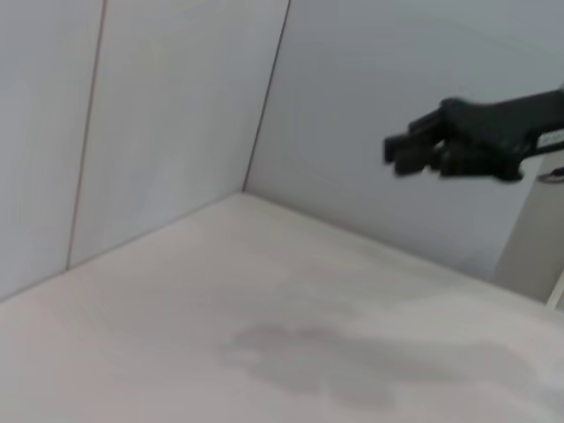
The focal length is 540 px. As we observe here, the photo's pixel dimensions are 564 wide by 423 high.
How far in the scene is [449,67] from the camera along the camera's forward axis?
74.7 cm

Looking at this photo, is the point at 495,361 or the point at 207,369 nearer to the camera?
the point at 207,369

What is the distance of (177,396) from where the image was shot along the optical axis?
1.261ft

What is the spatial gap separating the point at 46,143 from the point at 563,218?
68.00 inches

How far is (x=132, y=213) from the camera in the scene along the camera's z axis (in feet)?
1.90

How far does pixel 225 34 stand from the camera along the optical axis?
2.091 feet

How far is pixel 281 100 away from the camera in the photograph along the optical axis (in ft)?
2.71

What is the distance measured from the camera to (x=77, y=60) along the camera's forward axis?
0.42 m

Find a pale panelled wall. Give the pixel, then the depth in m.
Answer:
[177,107], 0.591 m

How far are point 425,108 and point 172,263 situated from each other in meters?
0.43

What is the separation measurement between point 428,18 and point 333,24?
5.19 inches

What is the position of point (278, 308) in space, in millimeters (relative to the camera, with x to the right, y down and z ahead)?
(3, 95, 540)

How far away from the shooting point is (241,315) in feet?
1.67

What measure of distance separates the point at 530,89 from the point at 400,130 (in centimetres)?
17.5

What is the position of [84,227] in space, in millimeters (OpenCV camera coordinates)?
(-180, 13, 506)

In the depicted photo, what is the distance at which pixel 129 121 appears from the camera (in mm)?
514

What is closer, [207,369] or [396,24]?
[207,369]

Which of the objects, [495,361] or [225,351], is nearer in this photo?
[225,351]
